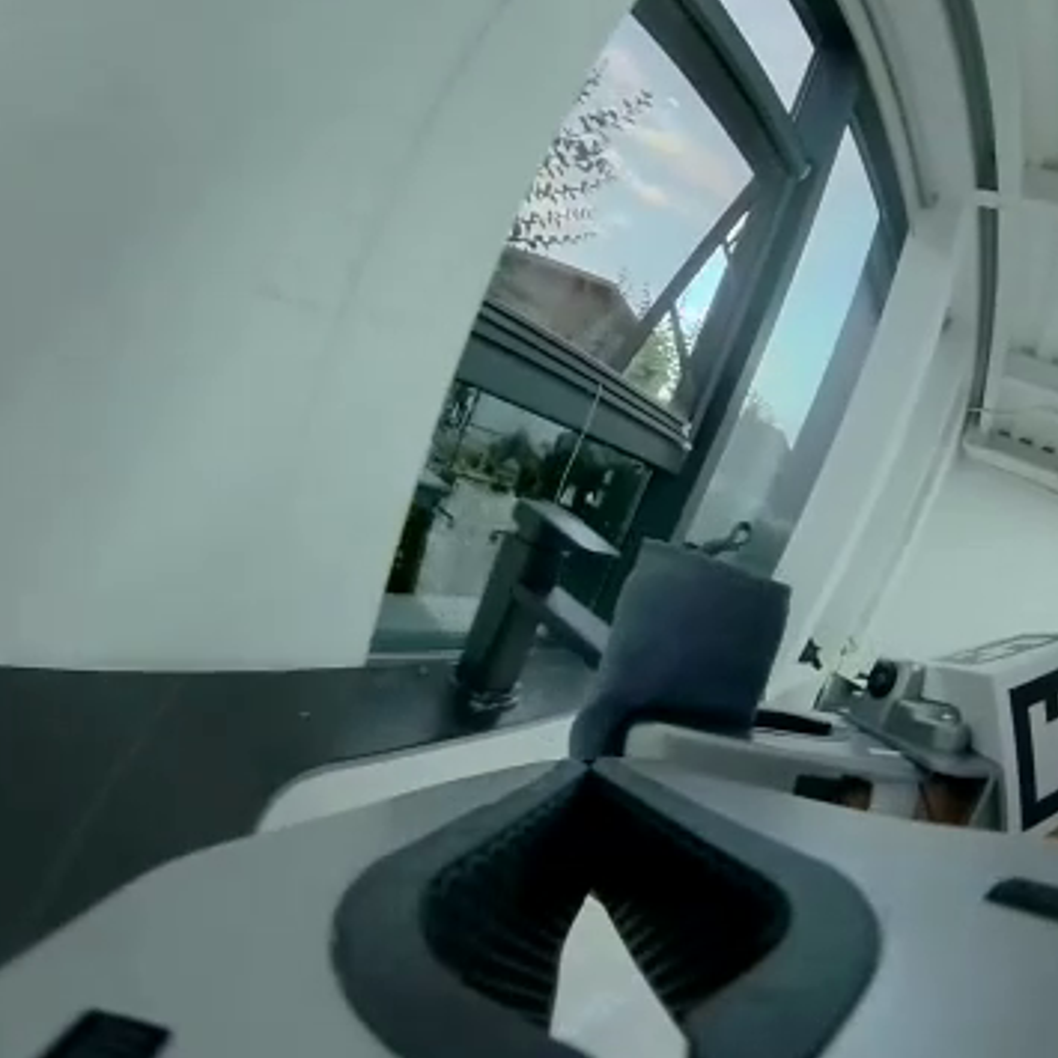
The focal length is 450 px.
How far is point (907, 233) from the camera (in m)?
1.435
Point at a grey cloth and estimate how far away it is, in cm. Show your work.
Location: (698, 627)
Edges: (609, 644), (758, 699)
Apparent size = √((758 - 609)² + (699 - 644)²) = 159 px
Physical size ≈ 5.8 cm
Depth = focal length · physical size / apparent size = 450 · 5.8 / 159 = 16.4 cm
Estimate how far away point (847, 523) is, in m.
1.572
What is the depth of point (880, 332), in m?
1.520
